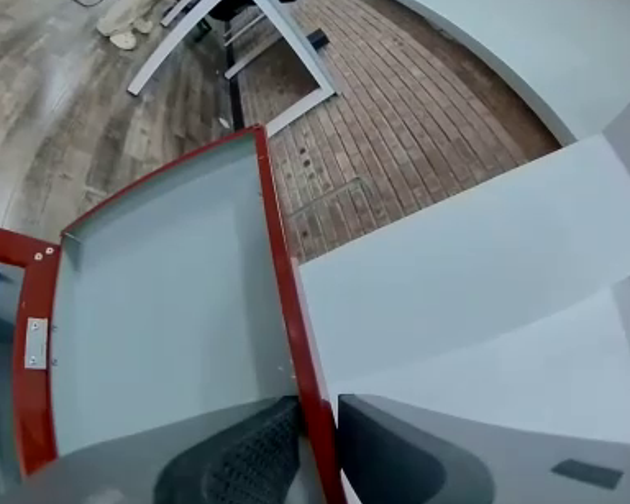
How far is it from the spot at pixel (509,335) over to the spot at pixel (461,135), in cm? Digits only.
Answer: 80.0
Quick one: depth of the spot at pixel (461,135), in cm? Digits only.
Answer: 90.1
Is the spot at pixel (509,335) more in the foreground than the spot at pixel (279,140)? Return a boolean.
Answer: True
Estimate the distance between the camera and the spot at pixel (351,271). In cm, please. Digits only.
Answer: 77.5
